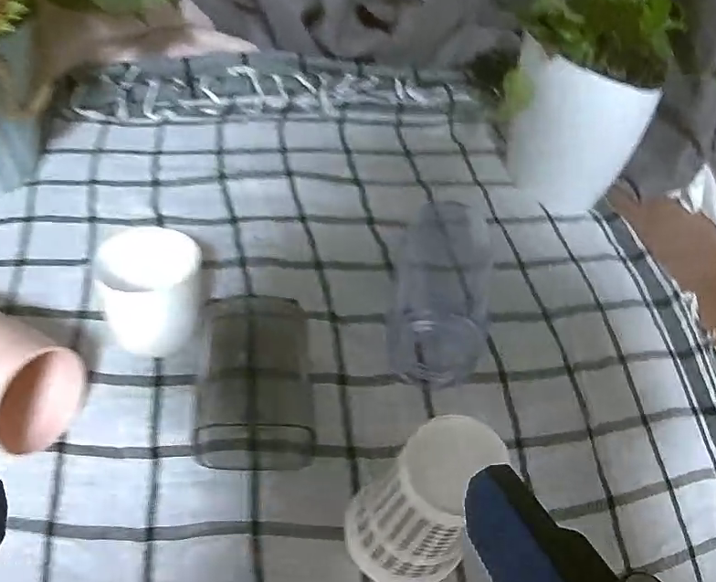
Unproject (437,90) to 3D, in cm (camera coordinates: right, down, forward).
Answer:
(9.9, -22.6, 61.3)

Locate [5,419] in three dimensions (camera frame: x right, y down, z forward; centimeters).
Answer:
(-21.0, 7.9, 28.5)

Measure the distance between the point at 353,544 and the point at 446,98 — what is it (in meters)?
0.49

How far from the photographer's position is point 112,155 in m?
0.49

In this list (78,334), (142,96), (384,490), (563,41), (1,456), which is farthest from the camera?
(142,96)

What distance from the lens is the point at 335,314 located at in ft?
1.33

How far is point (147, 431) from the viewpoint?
12.59 inches

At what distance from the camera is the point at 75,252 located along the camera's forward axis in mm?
406

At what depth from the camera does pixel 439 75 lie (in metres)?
0.61

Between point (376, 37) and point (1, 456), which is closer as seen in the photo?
point (1, 456)

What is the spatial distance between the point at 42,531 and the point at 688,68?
2.250ft

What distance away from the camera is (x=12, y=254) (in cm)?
39.5

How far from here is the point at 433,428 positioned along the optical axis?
0.25 meters

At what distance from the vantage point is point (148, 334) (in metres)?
0.33

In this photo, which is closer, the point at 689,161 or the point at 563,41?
the point at 563,41

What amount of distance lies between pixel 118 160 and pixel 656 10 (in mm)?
500

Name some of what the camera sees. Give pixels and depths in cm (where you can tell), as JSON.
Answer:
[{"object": "clear glass", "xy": [254, 386]}, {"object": "pink cup", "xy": [5, 376], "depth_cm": 24.9}, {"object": "potted plant", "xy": [581, 121], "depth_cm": 45.1}, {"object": "clear plastic cup", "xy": [439, 294]}, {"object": "houndstooth paper cup", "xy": [412, 509], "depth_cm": 23.2}, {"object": "white cup", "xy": [149, 291]}]

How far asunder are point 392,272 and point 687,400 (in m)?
0.27
